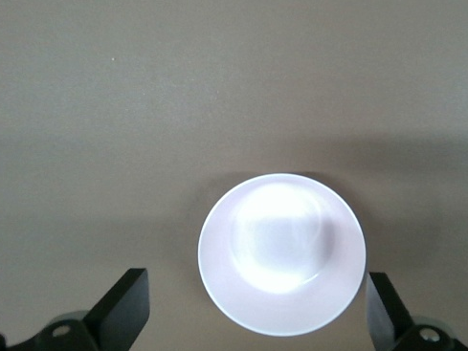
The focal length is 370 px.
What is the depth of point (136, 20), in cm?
29.5
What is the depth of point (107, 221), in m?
0.305
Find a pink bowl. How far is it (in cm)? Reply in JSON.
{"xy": [280, 254], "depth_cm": 30.5}
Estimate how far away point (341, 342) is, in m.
0.309
